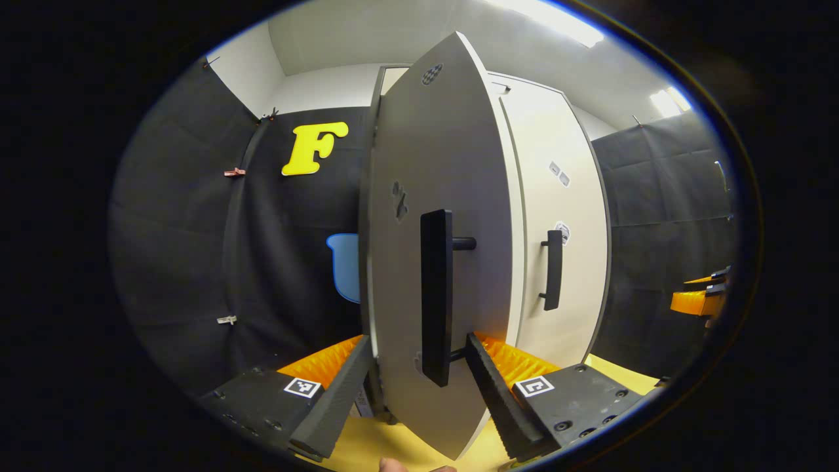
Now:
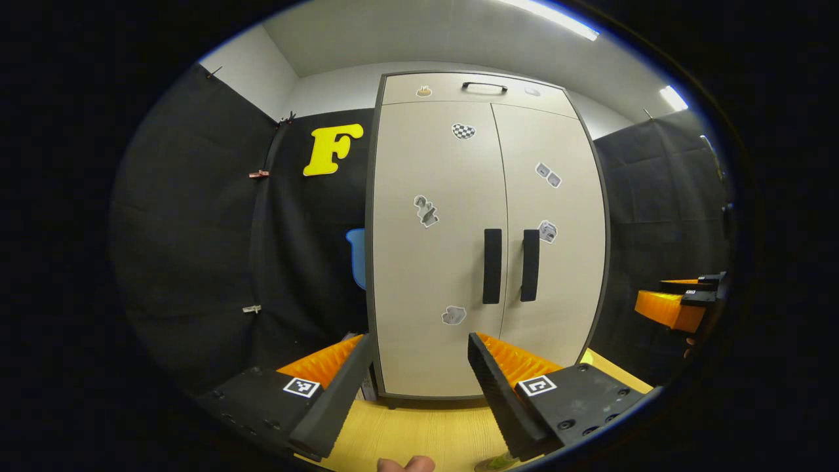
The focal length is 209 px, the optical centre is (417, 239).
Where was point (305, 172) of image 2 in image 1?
[284, 171]
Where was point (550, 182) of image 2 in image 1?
[562, 181]
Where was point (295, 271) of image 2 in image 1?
[271, 279]
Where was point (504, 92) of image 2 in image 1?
[507, 92]
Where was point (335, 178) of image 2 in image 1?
[317, 178]
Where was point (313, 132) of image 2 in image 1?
[295, 130]
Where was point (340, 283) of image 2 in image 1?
[320, 292]
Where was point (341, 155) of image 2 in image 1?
[323, 154]
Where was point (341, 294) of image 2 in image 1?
[321, 304]
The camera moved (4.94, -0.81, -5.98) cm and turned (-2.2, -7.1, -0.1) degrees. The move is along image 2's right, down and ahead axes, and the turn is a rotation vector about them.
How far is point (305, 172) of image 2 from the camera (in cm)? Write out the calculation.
In image 1: (284, 171)
Lens distortion: too large to triangulate
Depth by eye ≈ 86.0 cm
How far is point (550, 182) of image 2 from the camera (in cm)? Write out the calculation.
In image 1: (562, 181)
Lens distortion: too large to triangulate
Depth by eye ≈ 34.0 cm
